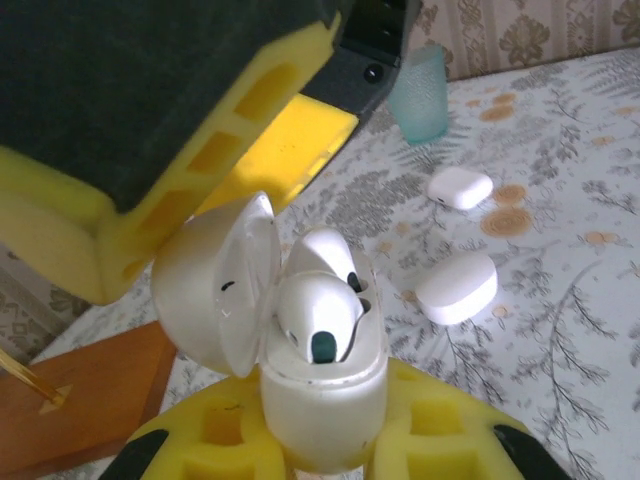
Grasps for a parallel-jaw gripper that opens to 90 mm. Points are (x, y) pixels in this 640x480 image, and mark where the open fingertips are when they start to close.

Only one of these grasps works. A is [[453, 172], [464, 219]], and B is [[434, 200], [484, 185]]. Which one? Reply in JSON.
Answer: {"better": "A", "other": "too_narrow"}

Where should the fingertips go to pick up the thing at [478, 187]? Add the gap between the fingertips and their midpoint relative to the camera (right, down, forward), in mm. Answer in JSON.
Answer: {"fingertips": [[415, 200], [507, 185]], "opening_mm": 85, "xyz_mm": [131, -46, 373]}

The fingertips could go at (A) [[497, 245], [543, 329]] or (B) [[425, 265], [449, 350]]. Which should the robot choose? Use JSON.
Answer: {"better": "B", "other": "slips"}

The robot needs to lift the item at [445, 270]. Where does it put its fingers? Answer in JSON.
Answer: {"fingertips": [[420, 272], [492, 331]]}

